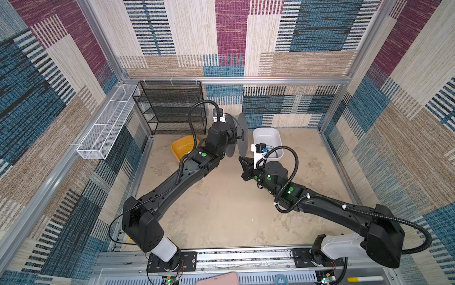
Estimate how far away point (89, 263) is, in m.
0.706
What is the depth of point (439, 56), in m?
0.568
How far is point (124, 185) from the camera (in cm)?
95.9
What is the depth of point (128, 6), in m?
0.724
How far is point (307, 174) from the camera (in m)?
1.016
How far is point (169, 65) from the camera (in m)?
0.919
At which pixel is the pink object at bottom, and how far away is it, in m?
(229, 278), 0.688 m
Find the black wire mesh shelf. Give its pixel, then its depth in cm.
(168, 107), 112.4 cm
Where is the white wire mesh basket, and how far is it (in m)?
(99, 142), 0.717 m
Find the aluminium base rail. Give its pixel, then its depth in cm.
(251, 266), 73.2 cm
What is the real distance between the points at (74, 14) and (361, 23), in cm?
118.1
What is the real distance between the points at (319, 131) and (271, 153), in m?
0.792
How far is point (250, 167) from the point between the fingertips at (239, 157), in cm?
10.8
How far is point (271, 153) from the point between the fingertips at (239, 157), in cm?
15.5
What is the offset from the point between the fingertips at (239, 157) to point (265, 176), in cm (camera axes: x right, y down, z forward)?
7.8, 5.3, -15.9
